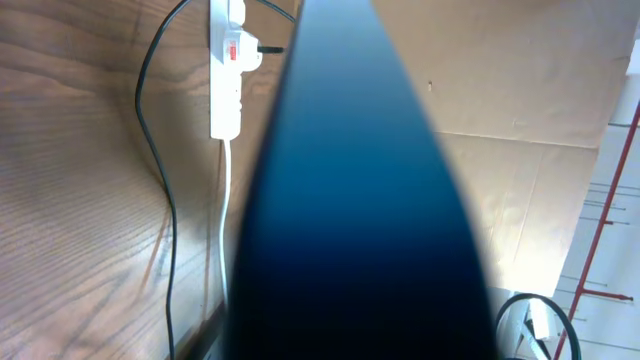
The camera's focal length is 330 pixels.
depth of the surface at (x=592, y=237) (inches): 111.5
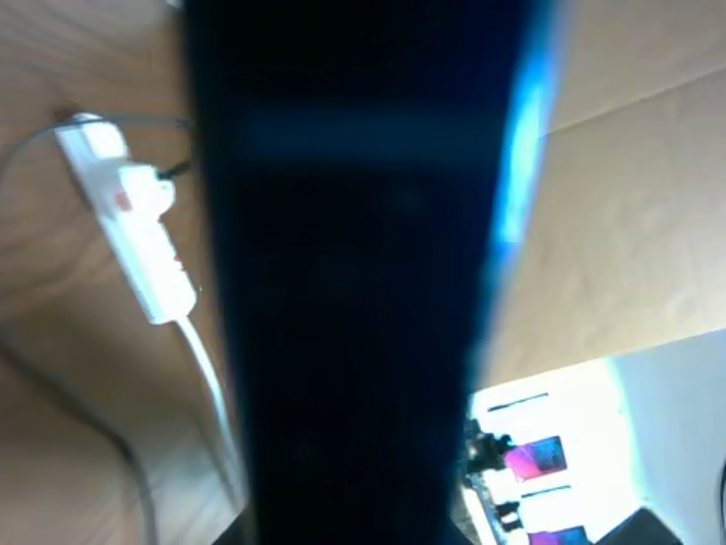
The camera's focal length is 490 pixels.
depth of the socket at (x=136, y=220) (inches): 18.2
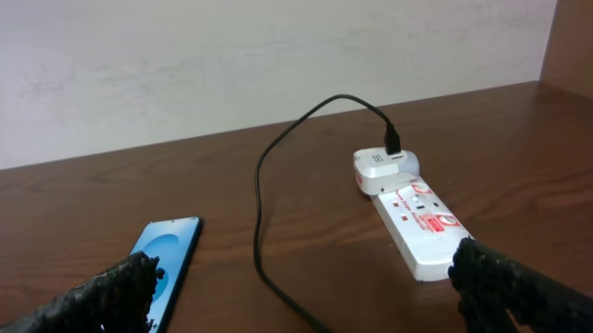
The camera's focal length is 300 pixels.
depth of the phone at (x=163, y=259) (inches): 12.5
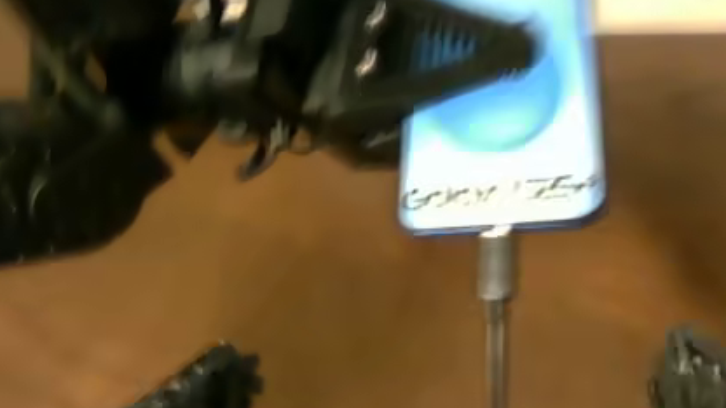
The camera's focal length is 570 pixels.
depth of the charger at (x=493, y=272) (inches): 8.0
